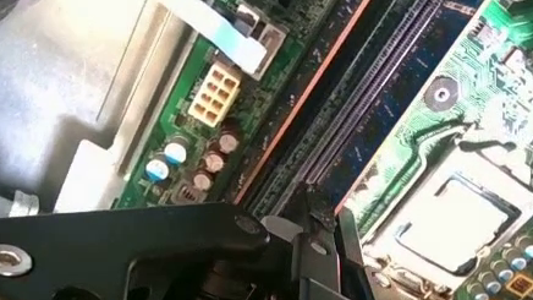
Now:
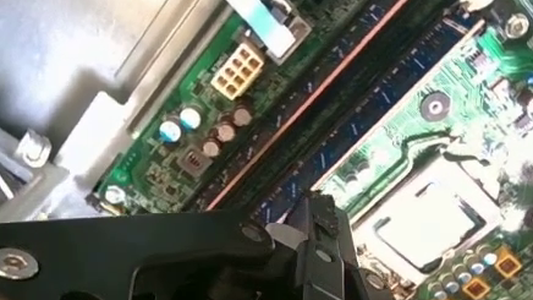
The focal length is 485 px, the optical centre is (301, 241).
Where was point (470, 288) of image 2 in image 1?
[514, 285]
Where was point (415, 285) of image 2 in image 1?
[451, 290]
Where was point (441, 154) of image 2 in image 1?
[457, 145]
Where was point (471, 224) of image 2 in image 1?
[504, 216]
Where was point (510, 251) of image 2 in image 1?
out of view
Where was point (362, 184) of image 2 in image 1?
[374, 191]
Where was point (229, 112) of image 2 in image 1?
[215, 138]
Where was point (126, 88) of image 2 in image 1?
[110, 131]
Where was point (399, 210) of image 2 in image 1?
[419, 213]
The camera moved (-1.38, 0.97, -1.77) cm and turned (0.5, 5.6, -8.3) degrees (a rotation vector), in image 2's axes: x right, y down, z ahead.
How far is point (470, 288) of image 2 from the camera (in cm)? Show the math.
Same point in image 1: (514, 285)
Lens distortion: small
With the camera's turn undone = (514, 285) rotated by (-0.5, -5.6, 8.3) degrees = (452, 313)
Disparity in y = 313 - 288 = 25 px
Pixels from centre = 313 - 241 = 72 px
Depth = (focal length * move down - pixels from centre * move ahead) / disparity = (485 * 0.97 - 72 * (-1.77)) / 25 = (470.45 - (-127.44)) / 25 = 597.89 / 25 = 23.9 cm
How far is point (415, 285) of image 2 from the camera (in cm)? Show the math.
Same point in image 1: (451, 290)
Lens distortion: small
With the camera's turn undone = (451, 290) rotated by (-0.5, -5.6, 8.3) degrees = (392, 310)
Disparity in y = 310 - 285 = 25 px
Pixels from centre = 310 - 241 = 69 px
Depth = (focal length * move down - pixels from centre * move ahead) / disparity = (485 * 0.97 - 69 * (-1.77)) / 25 = (470.45 - (-122.13)) / 25 = 592.58 / 25 = 23.7 cm
